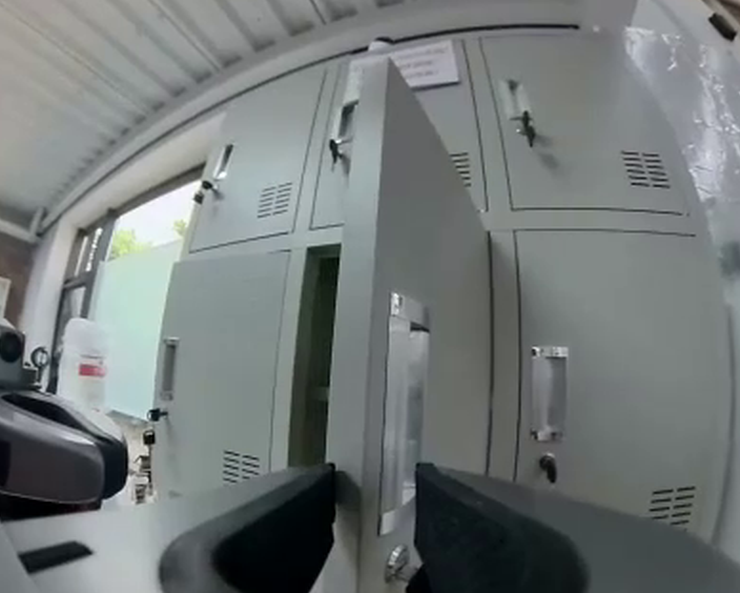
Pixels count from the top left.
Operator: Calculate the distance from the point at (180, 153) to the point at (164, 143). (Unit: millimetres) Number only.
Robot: 127
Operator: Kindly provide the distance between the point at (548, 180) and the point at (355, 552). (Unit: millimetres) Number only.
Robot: 435
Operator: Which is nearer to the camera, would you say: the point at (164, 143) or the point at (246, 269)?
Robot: point at (246, 269)
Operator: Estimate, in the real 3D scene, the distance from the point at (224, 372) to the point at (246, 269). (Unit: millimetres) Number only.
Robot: 169
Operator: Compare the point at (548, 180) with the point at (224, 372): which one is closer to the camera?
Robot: point at (548, 180)
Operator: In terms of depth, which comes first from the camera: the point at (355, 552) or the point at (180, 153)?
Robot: point at (355, 552)
